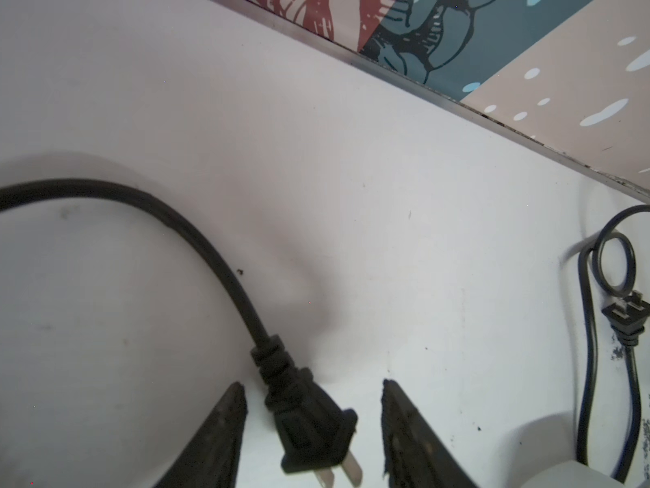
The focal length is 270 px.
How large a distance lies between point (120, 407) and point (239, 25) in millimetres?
133

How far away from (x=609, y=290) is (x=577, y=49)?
0.609 ft

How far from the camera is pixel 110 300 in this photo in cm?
8.1

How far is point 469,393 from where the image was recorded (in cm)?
15.6

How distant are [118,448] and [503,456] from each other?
0.20 m

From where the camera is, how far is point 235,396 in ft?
0.28

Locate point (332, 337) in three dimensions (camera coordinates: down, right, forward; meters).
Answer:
(0.037, 0.003, 0.117)

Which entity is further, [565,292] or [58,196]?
[565,292]

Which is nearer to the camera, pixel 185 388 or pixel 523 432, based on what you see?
pixel 185 388

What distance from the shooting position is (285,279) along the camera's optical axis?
10.8 centimetres

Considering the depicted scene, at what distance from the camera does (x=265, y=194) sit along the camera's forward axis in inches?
4.18

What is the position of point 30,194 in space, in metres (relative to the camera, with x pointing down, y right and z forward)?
(-0.013, -0.082, 0.072)

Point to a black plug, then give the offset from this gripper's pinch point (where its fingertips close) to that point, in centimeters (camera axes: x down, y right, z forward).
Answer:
(313, 426), offset (0.6, 0.0, -0.8)

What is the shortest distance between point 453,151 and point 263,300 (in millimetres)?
136

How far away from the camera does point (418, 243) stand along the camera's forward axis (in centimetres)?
14.5

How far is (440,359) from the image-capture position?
0.15 metres

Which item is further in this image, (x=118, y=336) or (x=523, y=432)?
(x=523, y=432)

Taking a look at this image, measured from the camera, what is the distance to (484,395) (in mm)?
162
